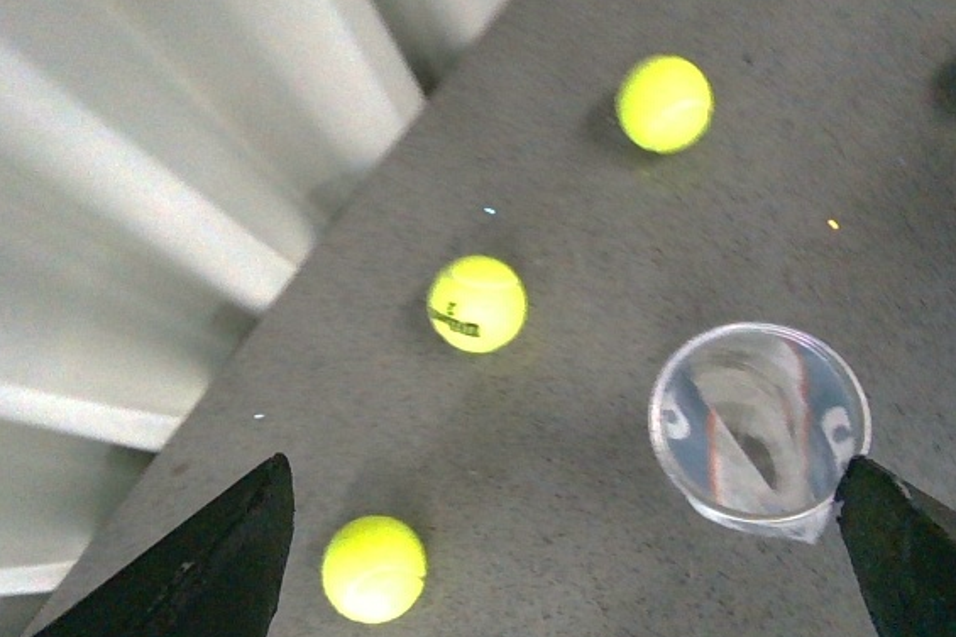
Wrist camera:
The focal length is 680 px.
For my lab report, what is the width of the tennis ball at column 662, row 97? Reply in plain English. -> roughly 6.7 centimeters
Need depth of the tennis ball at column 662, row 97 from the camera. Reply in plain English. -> Depth: 48.1 centimeters.
